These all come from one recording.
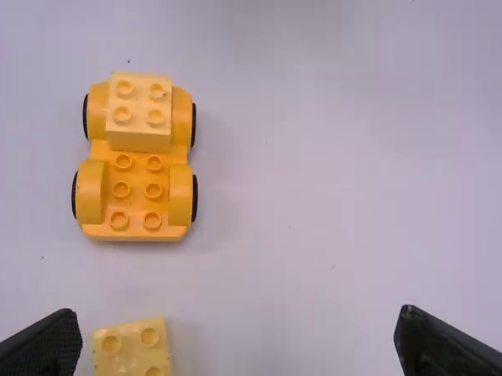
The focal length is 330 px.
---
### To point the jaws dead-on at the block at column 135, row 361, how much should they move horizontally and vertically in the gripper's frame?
Left 1.7 in / down 2.0 in.

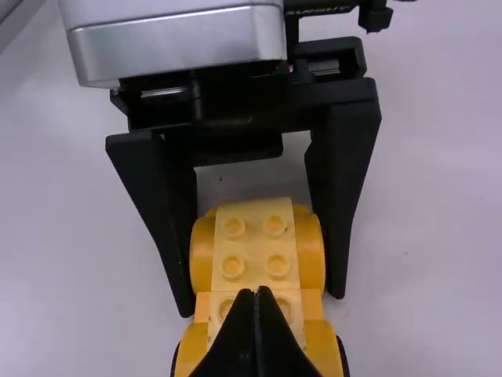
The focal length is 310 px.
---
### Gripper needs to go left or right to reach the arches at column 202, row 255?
Left.

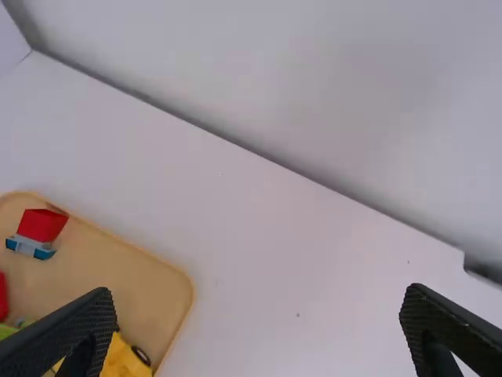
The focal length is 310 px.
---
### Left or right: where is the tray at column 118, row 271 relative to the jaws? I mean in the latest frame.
Left.

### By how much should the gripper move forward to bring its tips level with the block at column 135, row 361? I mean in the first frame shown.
About 1.1 in.

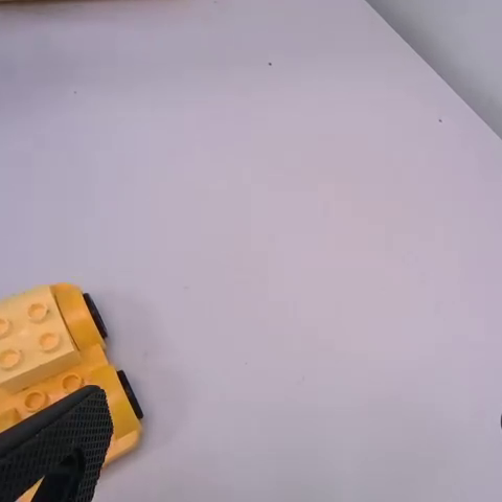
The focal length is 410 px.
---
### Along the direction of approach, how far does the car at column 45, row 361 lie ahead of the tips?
About 2.8 in.

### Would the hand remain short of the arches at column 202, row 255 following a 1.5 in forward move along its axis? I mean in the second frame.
No.

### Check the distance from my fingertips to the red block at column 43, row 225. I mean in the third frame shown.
About 13.7 in.

